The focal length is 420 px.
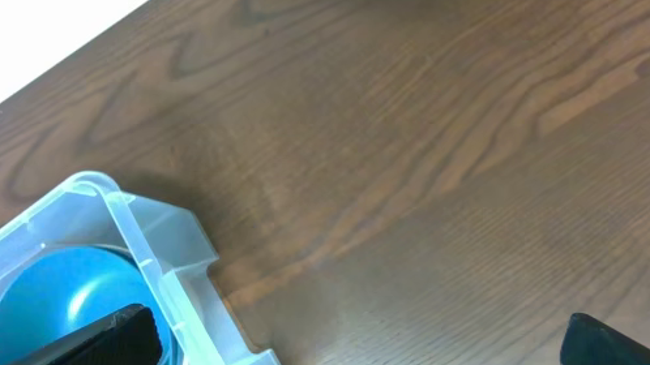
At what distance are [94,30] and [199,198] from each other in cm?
23.5

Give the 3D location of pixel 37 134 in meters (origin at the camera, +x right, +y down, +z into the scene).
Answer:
(-0.332, -0.055, 0.511)

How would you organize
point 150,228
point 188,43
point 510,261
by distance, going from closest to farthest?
1. point 150,228
2. point 510,261
3. point 188,43

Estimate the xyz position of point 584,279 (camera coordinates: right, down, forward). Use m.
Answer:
(0.227, 0.085, 0.353)

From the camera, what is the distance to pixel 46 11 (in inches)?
18.19

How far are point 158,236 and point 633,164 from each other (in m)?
0.408

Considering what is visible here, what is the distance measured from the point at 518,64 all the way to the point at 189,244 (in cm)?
35.0

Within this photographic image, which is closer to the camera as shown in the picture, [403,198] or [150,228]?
[150,228]

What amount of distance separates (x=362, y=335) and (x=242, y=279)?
0.434 feet

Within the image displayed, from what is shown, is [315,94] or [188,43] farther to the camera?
[188,43]

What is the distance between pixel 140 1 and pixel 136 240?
12.12 inches

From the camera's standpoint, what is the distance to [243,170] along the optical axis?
0.443 m

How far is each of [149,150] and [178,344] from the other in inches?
8.77

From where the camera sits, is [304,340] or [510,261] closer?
[510,261]

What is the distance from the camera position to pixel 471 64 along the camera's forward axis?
0.395 meters

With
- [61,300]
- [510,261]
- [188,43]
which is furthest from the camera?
[188,43]

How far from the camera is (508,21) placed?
0.390 metres

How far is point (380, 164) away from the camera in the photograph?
1.338 feet

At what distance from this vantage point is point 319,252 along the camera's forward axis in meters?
0.415

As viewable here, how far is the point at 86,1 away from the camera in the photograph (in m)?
0.469

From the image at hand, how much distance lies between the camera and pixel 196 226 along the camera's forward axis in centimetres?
43.6

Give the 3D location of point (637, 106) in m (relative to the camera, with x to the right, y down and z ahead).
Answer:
(0.277, -0.068, 0.355)

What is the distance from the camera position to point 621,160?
1.161 feet
